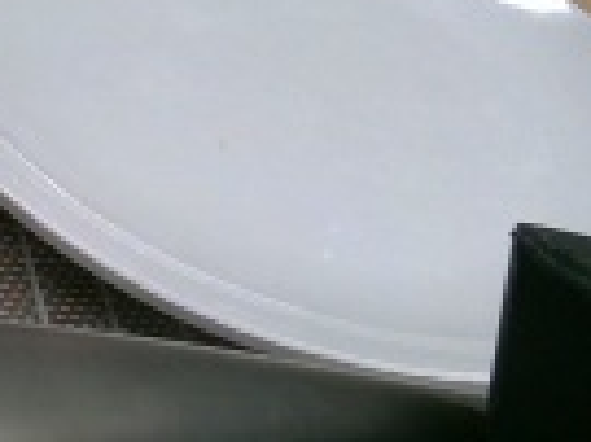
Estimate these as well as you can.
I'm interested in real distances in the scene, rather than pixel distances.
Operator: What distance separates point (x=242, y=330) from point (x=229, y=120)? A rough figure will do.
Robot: approx 0.08 metres
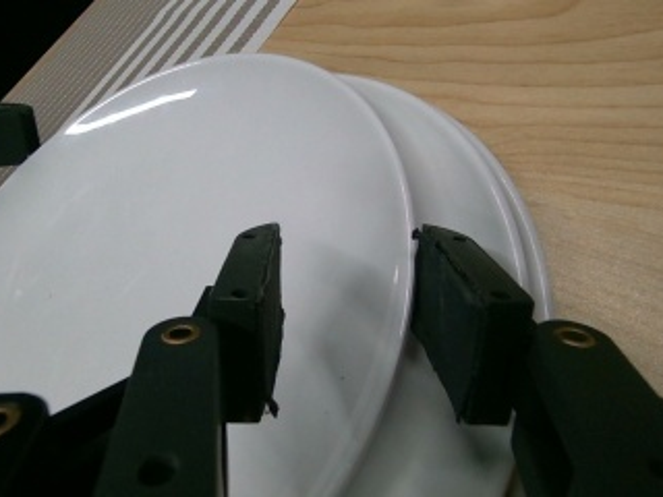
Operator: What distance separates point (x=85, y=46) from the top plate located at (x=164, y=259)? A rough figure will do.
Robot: approx 0.31 metres
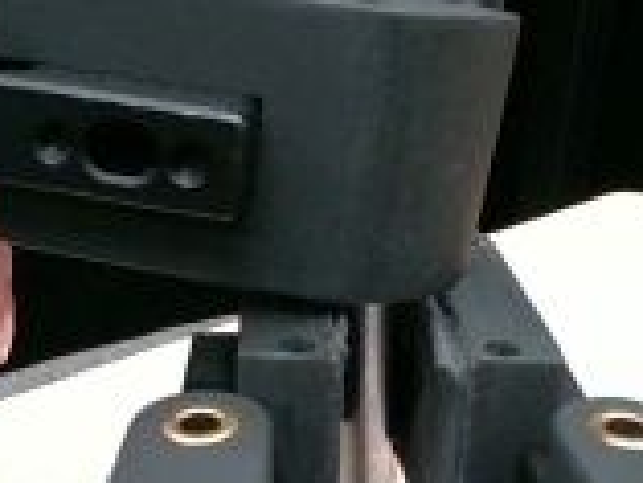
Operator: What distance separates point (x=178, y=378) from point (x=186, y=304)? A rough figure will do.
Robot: approx 0.93 metres
